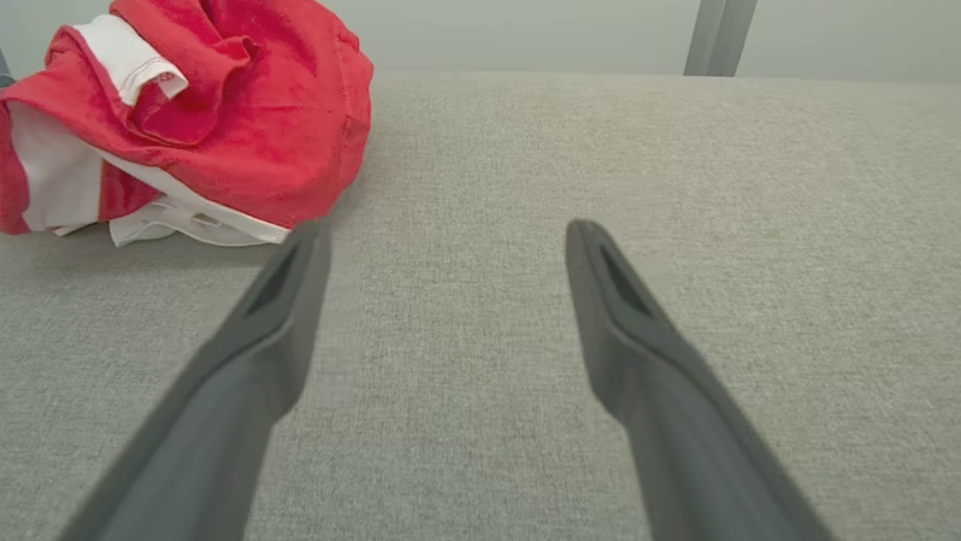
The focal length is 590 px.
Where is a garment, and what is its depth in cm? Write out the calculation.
Pixel: (186, 127)
Endpoints: (3, 90), (368, 115)
Size in the image = √((368 − 3)² + (115 − 90)²) = 366 px
True size ≈ 16.1 cm
Depth = focal length × true size / size in the image = 590 × 16.1 / 366 = 26.0 cm
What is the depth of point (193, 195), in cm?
26.9
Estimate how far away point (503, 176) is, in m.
0.35
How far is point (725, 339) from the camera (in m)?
0.25
